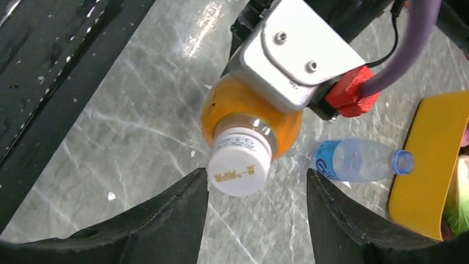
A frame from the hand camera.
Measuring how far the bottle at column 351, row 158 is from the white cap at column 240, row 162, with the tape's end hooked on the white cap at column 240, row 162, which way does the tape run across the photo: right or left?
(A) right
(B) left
A
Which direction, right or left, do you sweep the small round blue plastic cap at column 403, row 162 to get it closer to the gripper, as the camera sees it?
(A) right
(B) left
B
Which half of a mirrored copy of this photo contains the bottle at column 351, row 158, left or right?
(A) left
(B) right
A
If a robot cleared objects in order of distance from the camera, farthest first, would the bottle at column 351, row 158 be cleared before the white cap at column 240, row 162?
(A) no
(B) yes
B
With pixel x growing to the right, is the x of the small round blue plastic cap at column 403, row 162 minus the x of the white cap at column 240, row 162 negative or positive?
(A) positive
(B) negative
A
